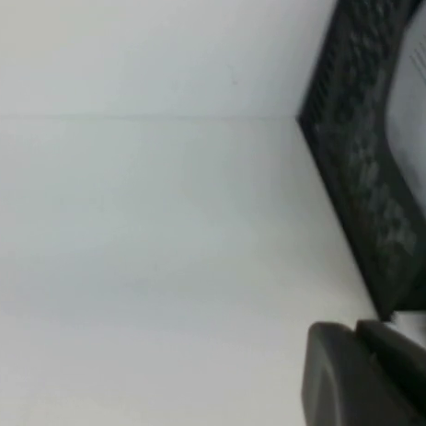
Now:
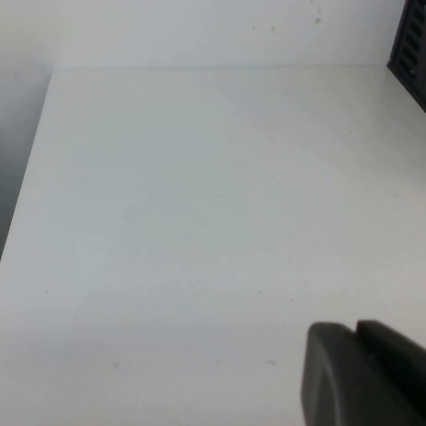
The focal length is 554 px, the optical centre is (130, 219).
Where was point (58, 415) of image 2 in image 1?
out of view
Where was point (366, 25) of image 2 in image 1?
[276, 84]
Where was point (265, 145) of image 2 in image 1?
[180, 216]
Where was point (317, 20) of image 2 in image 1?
[232, 81]
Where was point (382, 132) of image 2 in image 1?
[280, 199]
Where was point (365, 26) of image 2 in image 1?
[275, 85]
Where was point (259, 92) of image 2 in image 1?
[178, 150]
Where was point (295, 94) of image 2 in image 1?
[210, 152]
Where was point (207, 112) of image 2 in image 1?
[131, 175]
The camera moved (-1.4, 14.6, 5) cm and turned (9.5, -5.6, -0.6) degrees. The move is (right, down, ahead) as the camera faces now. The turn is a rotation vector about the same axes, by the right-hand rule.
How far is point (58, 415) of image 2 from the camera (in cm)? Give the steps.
Match in image 1: out of view, so can't triangulate
Depth ≈ 28.3 cm
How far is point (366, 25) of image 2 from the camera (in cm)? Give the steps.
Match in image 1: (276, 84)
Lens distortion: small
Corrected for the turn = (276, 84) rotated by (-9.5, 5.6, 0.6) degrees = (332, 178)
Shift in y = 178 - 25 = 153 px
Pixels from centre = 178 - 219 = -41 px
Depth = (focal length × move down - pixels from centre × move ahead) / shift = (554 × 14.6 - (-41) × 5) / 153 = (8088.4 - (-205)) / 153 = 8293.4 / 153 = 54.2 cm
